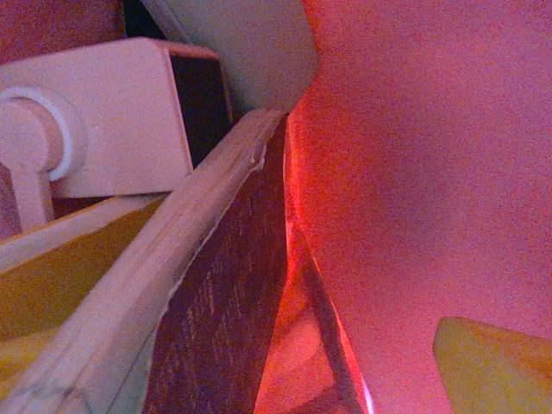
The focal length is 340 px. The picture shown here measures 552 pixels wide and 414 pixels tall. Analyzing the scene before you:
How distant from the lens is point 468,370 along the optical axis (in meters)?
0.079

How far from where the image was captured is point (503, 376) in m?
0.068

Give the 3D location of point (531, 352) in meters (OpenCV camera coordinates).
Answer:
(0.054, 0.030, 0.072)

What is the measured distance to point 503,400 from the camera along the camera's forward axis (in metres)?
0.068

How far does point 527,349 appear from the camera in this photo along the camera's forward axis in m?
0.072

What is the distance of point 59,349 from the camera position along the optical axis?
69mm

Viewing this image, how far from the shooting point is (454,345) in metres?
0.085

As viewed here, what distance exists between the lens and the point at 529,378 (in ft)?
0.204

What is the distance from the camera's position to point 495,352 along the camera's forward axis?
7.1cm

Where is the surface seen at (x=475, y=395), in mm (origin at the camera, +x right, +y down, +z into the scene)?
(46, 42, 77)

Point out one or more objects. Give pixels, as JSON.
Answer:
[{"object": "dark-covered book", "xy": [220, 285]}]
